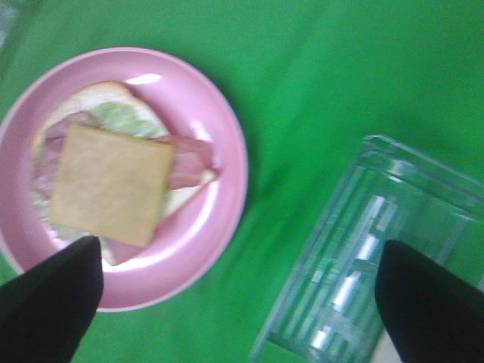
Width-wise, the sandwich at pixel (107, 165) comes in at 0.12 meters.
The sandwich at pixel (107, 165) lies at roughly 0.30 meters from the camera.
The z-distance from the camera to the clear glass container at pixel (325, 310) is 0.33 meters.
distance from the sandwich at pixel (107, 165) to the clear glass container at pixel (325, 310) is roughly 0.22 meters
